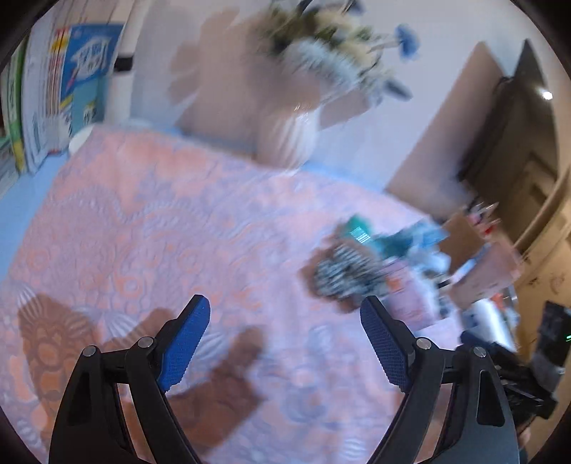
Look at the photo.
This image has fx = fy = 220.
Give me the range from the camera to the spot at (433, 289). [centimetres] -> About 22.4 centimetres.
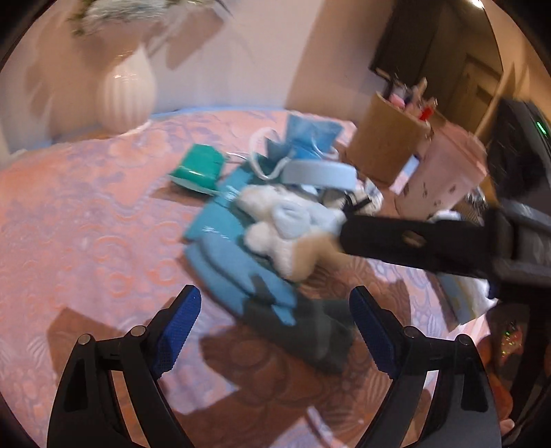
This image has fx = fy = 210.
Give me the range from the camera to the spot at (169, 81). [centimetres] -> About 26.1 centimetres.
